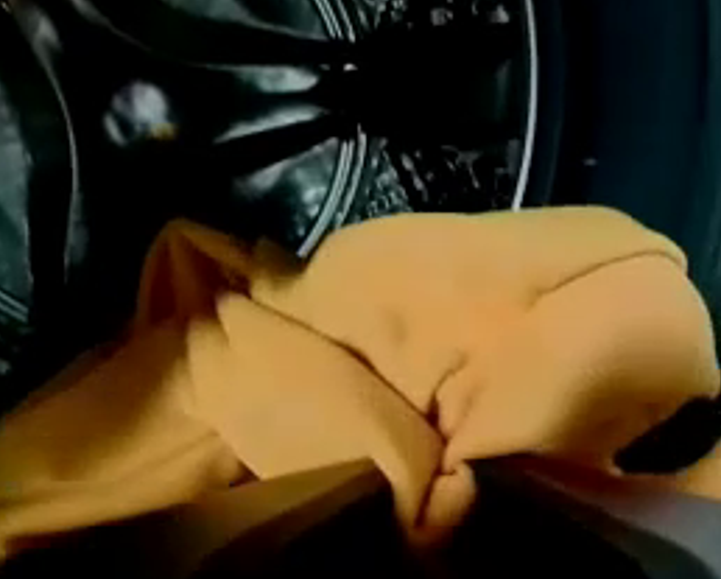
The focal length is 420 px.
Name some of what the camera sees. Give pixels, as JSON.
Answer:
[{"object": "orange garment", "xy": [398, 339]}]

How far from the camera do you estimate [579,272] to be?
0.099 metres

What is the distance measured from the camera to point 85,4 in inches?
12.77

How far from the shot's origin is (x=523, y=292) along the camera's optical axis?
0.341 ft

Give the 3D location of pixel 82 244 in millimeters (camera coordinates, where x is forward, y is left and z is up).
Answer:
(410, 287, 41)

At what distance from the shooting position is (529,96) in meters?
0.161

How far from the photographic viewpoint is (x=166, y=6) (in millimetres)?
357

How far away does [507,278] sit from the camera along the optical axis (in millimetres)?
105

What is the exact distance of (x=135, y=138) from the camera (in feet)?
1.346

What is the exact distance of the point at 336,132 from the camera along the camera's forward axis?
502mm
